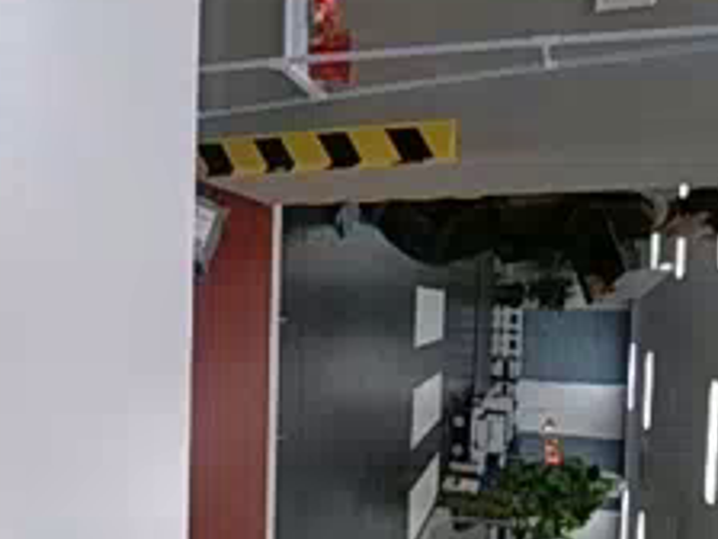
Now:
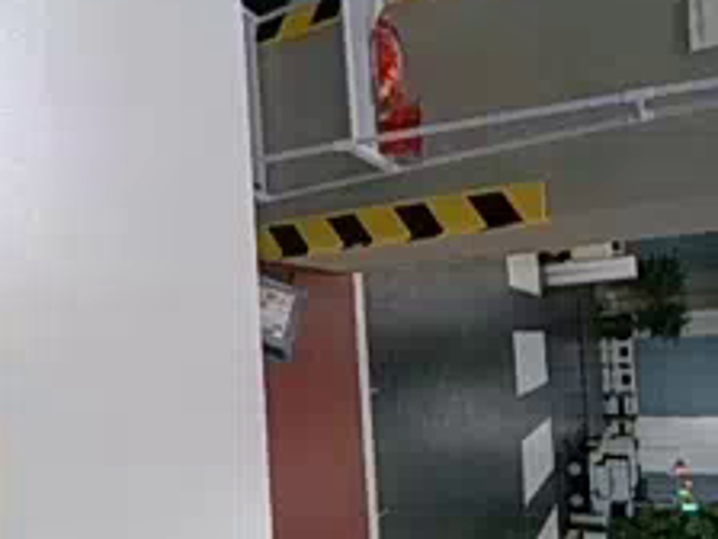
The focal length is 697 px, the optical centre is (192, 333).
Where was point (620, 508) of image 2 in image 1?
[494, 459]
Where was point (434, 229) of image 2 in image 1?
[352, 159]
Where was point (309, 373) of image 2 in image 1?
[225, 296]
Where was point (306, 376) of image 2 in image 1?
[221, 299]
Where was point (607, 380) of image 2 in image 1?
[496, 344]
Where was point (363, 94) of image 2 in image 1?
[299, 16]
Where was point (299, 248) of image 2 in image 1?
[225, 168]
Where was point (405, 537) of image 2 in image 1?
[300, 462]
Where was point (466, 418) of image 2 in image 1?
[365, 361]
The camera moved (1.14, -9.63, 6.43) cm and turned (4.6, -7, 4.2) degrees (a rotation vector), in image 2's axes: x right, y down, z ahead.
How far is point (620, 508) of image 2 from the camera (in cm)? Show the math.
In image 1: (494, 459)
Lens distortion: small
With the camera's turn undone = (494, 459) rotated by (-4.6, 7, -4.2) degrees = (619, 500)
Parallax in y = 500 - 508 = -8 px, too small to triangulate
Estimated depth: about 795.4 cm
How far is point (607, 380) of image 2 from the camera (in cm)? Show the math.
In image 1: (496, 344)
Lens distortion: small
With the camera's turn undone = (496, 344) rotated by (-4.6, 7, -4.2) degrees = (607, 376)
Parallax in y = 376 - 380 = -4 px, too small to triangulate
Estimated depth: about 1263.1 cm
